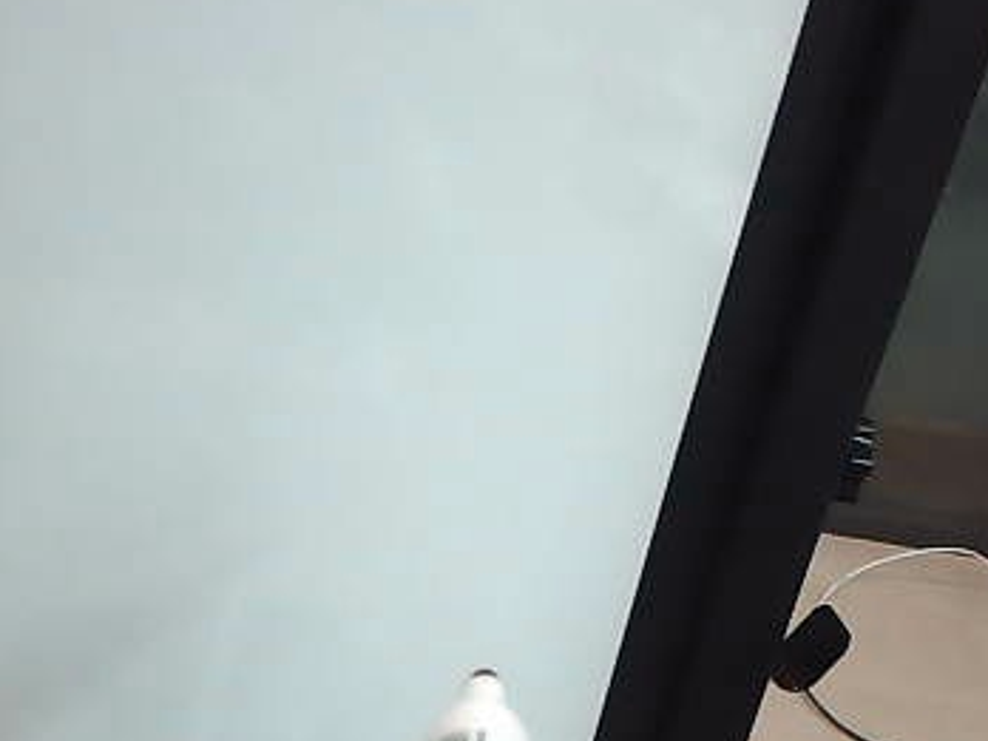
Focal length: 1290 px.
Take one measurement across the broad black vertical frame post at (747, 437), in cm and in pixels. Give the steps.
Real size ~ 3.6 cm
Opposite edges: (690, 418), (838, 469)
Apparent size = sqrt((838 - 690)**2 + (469 - 418)**2) = 157 px
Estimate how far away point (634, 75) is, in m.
0.27
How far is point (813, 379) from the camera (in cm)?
28.7
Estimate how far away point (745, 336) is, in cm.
29.1
